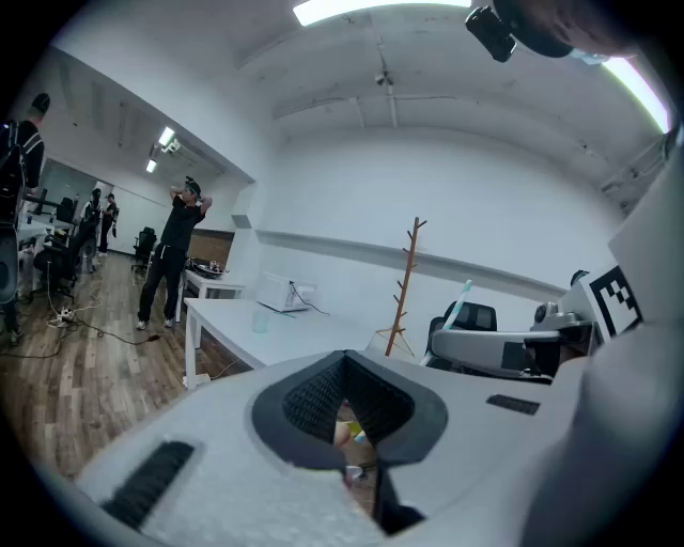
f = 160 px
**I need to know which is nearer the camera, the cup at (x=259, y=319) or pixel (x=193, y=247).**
cup at (x=259, y=319)

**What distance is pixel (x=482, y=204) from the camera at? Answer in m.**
1.17

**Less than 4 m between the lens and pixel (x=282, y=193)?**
yep

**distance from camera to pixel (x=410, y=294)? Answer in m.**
1.40

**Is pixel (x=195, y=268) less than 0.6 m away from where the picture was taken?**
nope

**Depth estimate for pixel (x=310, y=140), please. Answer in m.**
1.99

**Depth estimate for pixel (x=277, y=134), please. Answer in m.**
1.92

